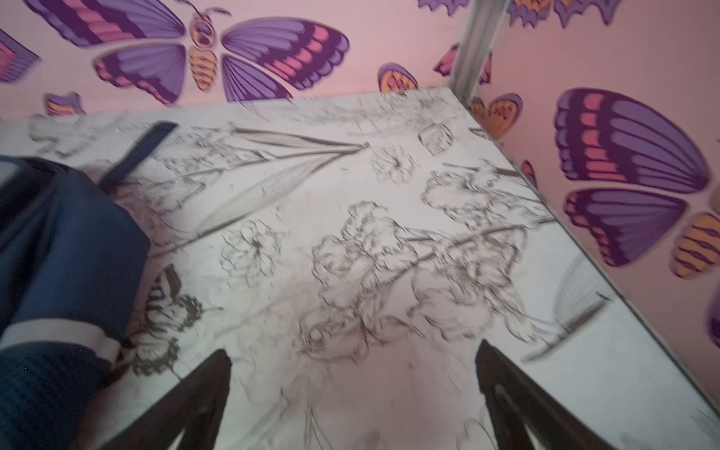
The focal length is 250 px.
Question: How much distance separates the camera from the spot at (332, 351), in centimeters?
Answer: 17.7 cm.

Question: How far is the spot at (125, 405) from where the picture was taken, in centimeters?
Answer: 15.4 cm.

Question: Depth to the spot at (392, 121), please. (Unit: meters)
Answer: 0.364 m.

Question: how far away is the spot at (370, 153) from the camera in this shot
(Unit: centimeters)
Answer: 31.4 cm.

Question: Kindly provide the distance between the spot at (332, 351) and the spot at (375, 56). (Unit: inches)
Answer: 15.6 in.

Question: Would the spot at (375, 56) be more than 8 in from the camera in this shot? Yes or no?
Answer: Yes.

